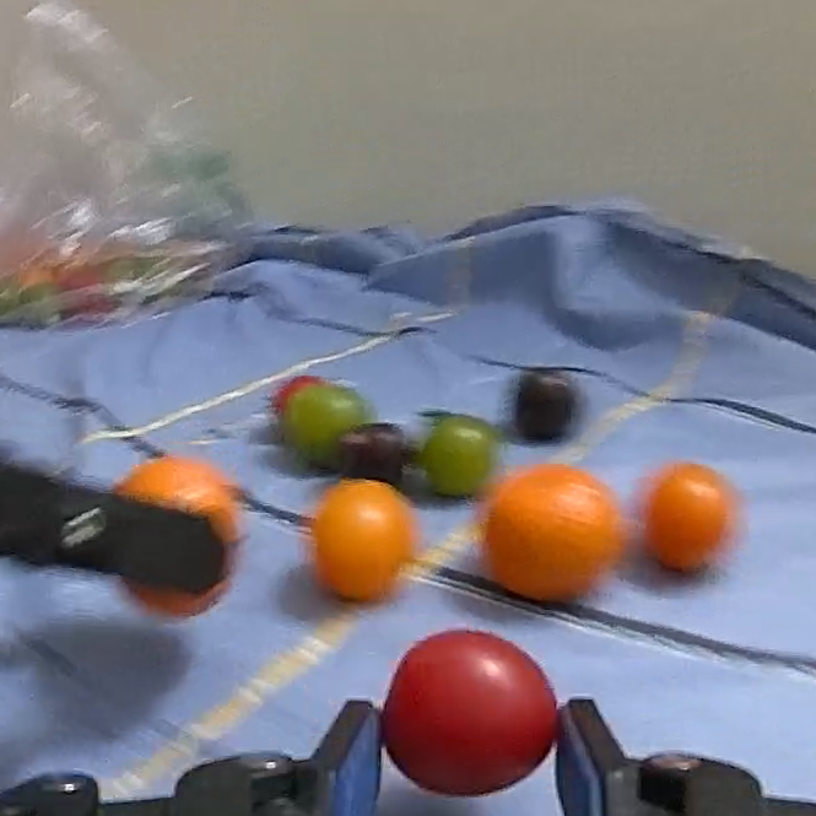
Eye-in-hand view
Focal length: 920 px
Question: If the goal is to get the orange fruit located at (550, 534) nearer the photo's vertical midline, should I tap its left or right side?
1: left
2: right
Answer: 2

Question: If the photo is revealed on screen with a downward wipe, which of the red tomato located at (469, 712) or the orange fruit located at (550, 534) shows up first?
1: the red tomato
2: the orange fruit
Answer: 2

